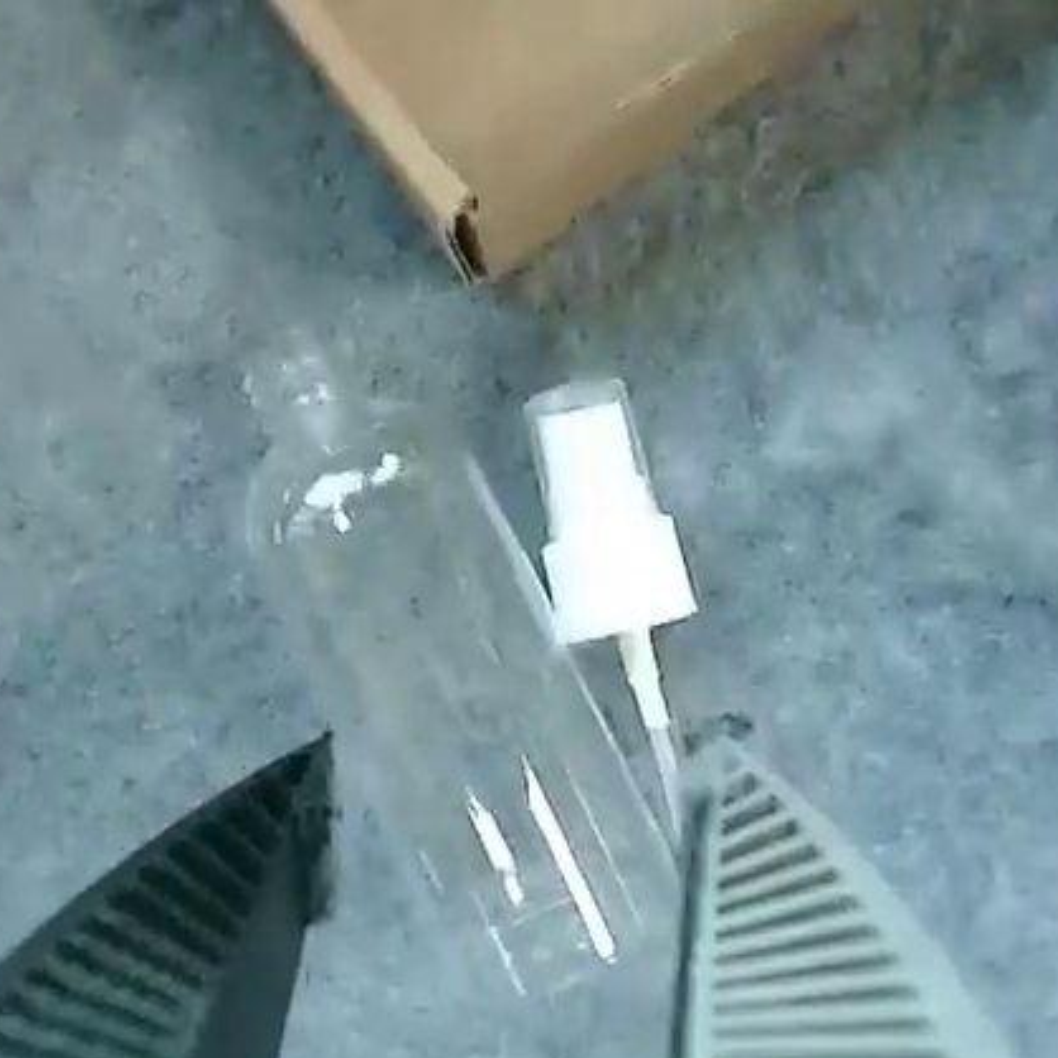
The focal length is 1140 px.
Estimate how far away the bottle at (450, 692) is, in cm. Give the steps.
Actual size ≈ 12.6 cm
Endpoints: (281, 353), (591, 973)
Size in the image = √((591 - 281)² + (973 - 353)²) = 693 px
Depth = focal length · actual size / size in the image = 1140 · 12.6 / 693 = 20.7 cm
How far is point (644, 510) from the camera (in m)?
0.187
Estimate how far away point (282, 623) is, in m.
0.213
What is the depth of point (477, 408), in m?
0.204
